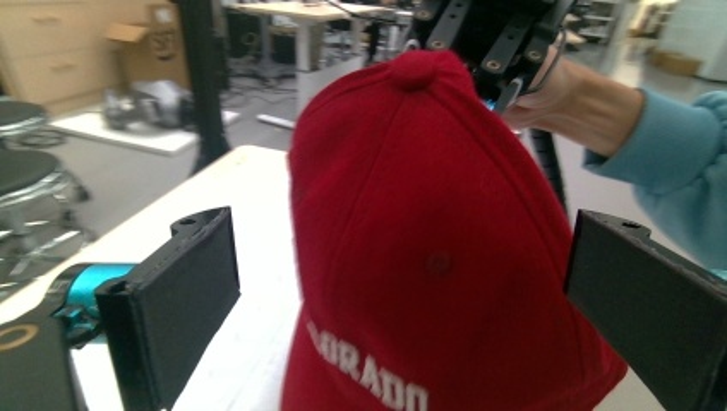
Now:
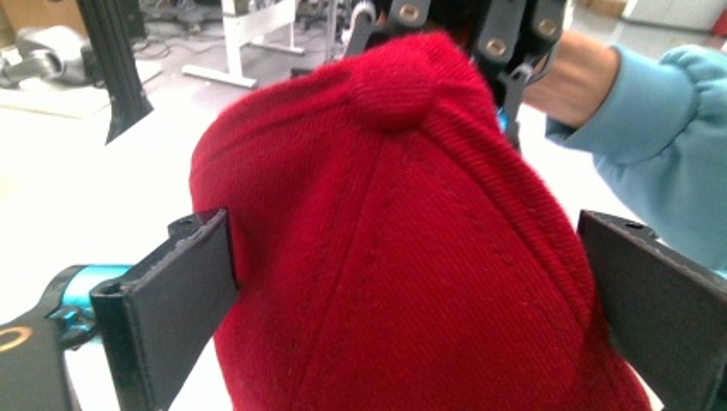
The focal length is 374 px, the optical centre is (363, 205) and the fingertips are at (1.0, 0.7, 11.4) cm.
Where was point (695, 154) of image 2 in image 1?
[724, 184]
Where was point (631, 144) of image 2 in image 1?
[662, 174]
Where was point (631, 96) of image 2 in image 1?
[658, 130]
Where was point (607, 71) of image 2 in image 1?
[633, 107]
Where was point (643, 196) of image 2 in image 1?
[680, 224]
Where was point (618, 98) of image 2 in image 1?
[645, 131]
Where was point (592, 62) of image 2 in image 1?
[618, 99]
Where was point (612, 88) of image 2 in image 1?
[639, 122]
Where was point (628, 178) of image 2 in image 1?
[663, 207]
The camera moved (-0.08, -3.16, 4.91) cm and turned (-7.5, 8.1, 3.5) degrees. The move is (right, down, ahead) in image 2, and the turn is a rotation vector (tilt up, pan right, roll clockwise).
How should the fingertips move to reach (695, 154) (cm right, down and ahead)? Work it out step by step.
Match in image 1: (724, 184)
Lens distortion: small
With the camera's turn undone = (724, 184) rotated by (7.5, -8.1, -3.5) degrees = (636, 121)
Shift in x = 636 - 695 = -59 px
Pixels from centre = 636 - 363 = 273 px
Depth = (focal length × move right - pixels from centre × move ahead) / shift = (374 × (-0.08) - 273 × 4.91) / (-59) = (-29.92 - 1340.43) / (-59) = -1370.35 / (-59) = 23.2 cm
Right of the camera ≈ 20.8 cm
Down from the camera ≈ -3.2 cm
From the fingertips = (right, down, depth) - fingertips = (20.8, -3.2, 23.2) - (1.0, 0.7, 11.4) = (19.8, -3.9, 11.8) cm
Would closing now pinch that exact spot? no
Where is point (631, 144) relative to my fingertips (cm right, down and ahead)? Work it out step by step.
Match in image 1: (662, 174)
Lens distortion: small
With the camera's turn undone = (662, 174) rotated by (7.5, -8.1, -3.5) degrees = (585, 114)
Shift in x = 585 - 631 = -46 px
Pixels from centre = 585 - 363 = 222 px
Depth = (focal length × move right - pixels from centre × move ahead) / shift = (374 × (-0.08) - 222 × 4.91) / (-46) = (-29.92 - 1090.02) / (-46) = -1119.94 / (-46) = 24.3 cm
Right of the camera ≈ 17.6 cm
Down from the camera ≈ -4.0 cm
From the fingertips = (right, down, depth) - fingertips = (17.6, -4.0, 24.3) - (1.0, 0.7, 11.4) = (16.6, -4.7, 12.9) cm
Would closing now pinch that exact spot? no
